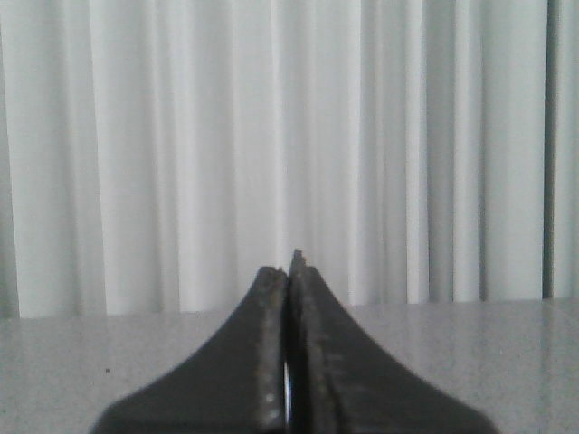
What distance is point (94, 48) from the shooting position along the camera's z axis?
76.1cm

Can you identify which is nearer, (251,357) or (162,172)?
(251,357)

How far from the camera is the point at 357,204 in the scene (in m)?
0.78

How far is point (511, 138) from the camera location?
0.79 m

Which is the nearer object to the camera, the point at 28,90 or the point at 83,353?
the point at 83,353

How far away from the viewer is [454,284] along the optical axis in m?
0.82

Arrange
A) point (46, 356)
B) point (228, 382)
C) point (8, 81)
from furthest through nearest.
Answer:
point (8, 81), point (46, 356), point (228, 382)

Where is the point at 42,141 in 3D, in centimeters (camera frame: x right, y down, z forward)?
(-43.2, -9.7, 78.2)

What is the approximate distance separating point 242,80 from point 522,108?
0.49 metres

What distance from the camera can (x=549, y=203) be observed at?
0.80 meters

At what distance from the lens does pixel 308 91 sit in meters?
0.79

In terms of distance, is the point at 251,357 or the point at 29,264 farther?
the point at 29,264

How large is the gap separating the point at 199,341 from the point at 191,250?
6.89 inches

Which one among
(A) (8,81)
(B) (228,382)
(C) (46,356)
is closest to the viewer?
(B) (228,382)

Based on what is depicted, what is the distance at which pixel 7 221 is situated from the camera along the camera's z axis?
79.7cm

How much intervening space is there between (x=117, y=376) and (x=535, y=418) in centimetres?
48.8

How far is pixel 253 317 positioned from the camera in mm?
92

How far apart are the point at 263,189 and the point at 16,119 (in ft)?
1.44

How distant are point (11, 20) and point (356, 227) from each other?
68.8 centimetres

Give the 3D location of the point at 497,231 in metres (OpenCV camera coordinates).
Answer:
(0.380, 0.064, 0.821)

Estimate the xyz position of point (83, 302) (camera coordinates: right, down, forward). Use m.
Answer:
(-0.384, 0.196, 0.831)

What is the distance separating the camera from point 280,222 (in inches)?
31.44

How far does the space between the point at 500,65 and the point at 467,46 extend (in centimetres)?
7.8
